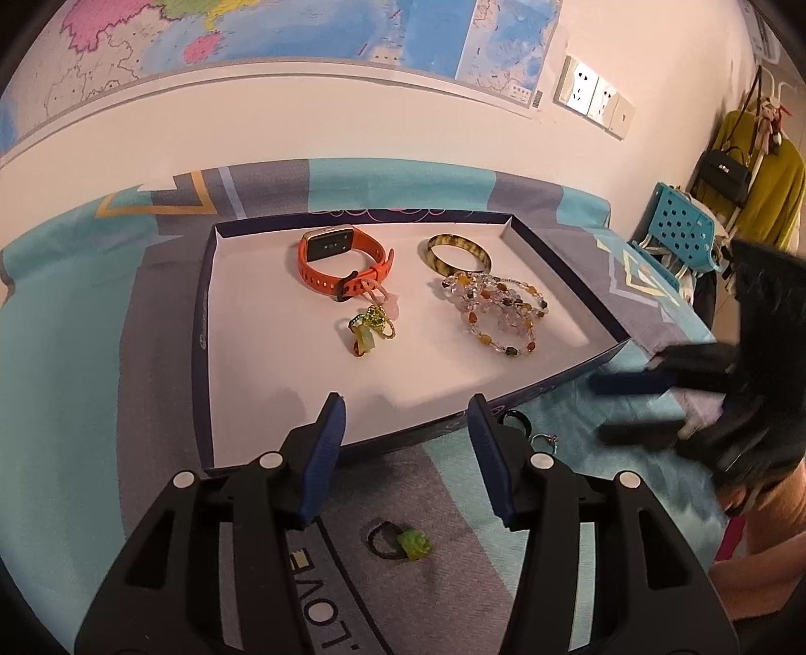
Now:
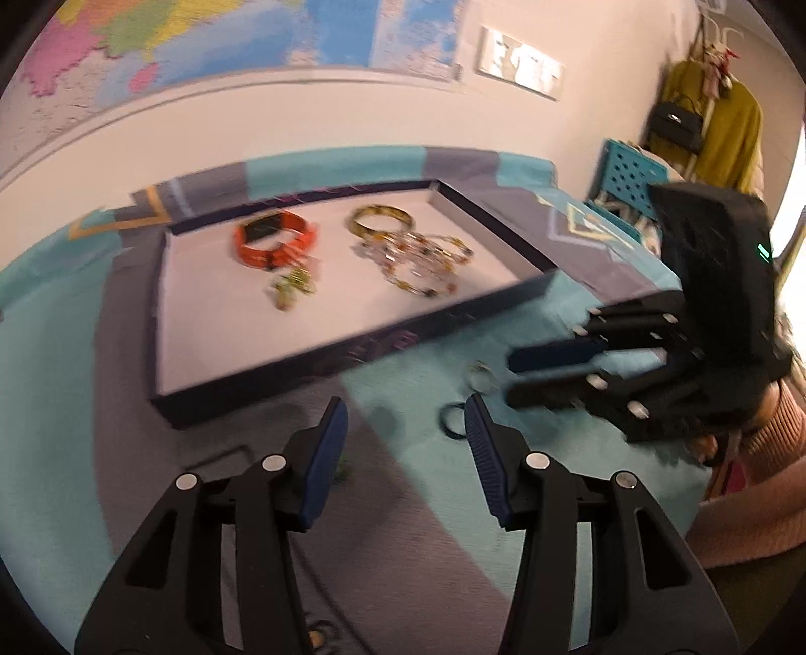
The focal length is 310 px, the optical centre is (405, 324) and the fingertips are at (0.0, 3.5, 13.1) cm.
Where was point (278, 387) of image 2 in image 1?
[360, 458]
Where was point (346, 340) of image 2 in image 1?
[445, 414]
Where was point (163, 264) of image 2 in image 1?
[211, 273]
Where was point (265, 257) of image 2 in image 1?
[335, 284]
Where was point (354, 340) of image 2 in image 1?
[455, 416]
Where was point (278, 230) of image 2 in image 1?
[347, 250]
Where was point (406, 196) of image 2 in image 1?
[479, 228]
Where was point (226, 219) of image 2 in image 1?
[288, 228]
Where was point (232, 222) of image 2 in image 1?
[294, 231]
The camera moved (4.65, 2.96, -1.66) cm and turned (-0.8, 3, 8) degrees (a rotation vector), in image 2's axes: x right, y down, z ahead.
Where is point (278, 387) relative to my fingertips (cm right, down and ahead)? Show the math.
Match in image 1: (360, 458)
Lens distortion: too large to triangulate
Depth by eye ≈ 14.9 cm
Right of the camera ≈ -6.6 cm
Down from the camera ≈ 3.3 cm
Offset = (right, down, depth) - fingertips = (-6.6, 3.3, 14.9) - (0.0, 3.5, 13.1) = (-6.6, -0.2, 1.8) cm
Would the fingertips close on that exact spot? no
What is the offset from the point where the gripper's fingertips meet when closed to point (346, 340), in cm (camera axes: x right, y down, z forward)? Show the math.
Match in image 1: (445, 414)
Lens distortion: small
Without the rotation = (445, 414) rotated by (0.8, -3, -8) degrees = (440, 404)
Parallax in x = 440 - 346 = 94 px
Pixels from centre = 440 - 405 = 35 px
Depth = (focal length · move right - pixels from centre · move ahead) / parallax = (310 · 4.65 - 35 · (-1.66)) / 94 = (1441.5 - (-58.1)) / 94 = 1499.6 / 94 = 16.0 cm
Right of the camera = (x - centre x) · depth / focal length = (346 - 405) · 16.0 / 310 = -3.0 cm
Down from the camera = (y - centre y) · depth / focal length = (340 - 324) · 16.0 / 310 = 0.8 cm
Offset = (right, down, depth) - fingertips = (-3.0, 0.8, 16.0) - (0.0, 3.5, 13.1) = (-3.0, -2.7, 2.9) cm
Would the fingertips close on that exact spot? no
